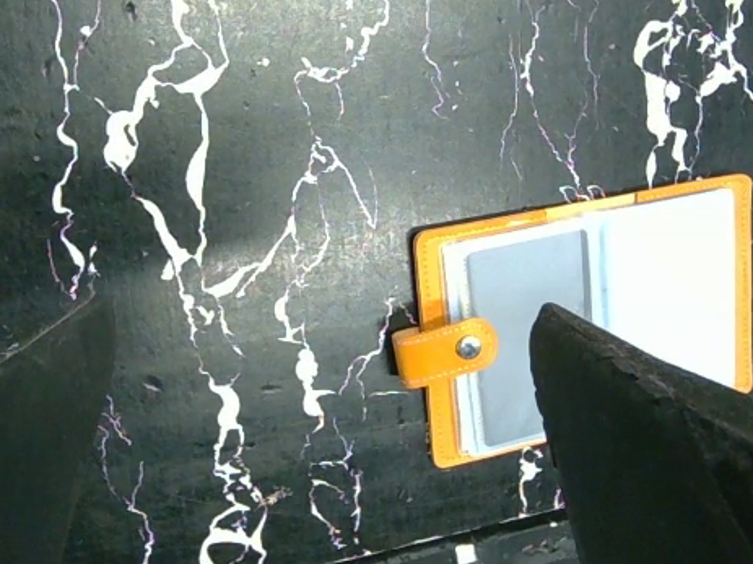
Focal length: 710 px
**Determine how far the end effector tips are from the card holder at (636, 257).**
About 20.1 cm straight-line.

